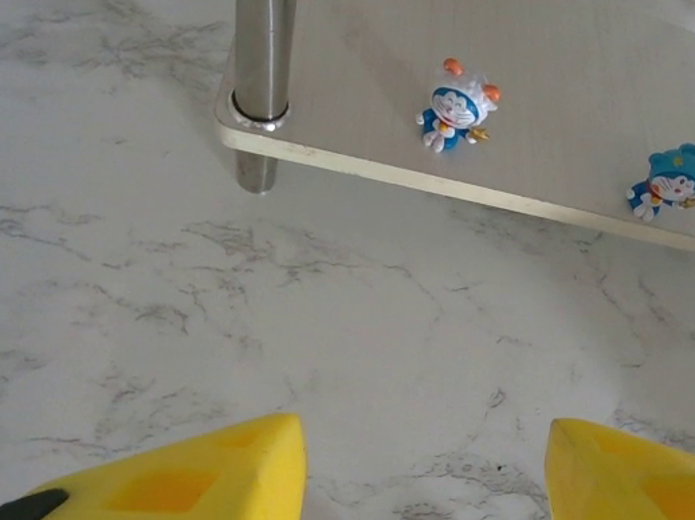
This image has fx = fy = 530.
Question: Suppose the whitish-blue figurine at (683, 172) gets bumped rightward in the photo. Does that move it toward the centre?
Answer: no

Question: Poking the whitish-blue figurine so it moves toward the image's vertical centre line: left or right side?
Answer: right

